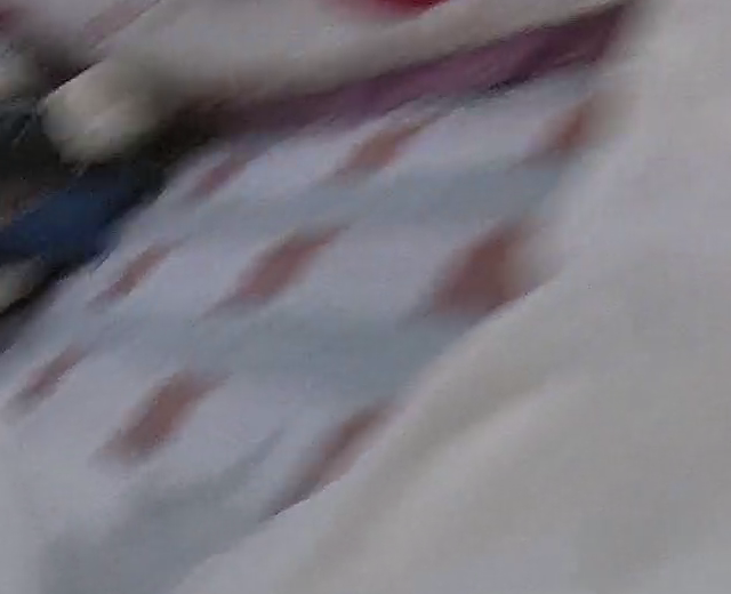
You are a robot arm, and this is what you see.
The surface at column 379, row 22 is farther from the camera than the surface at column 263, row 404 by 195 mm.
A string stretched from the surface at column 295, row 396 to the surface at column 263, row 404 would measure 25 mm.
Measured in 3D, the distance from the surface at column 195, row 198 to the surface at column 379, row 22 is 276 mm.
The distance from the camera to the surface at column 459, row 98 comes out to 674 mm.
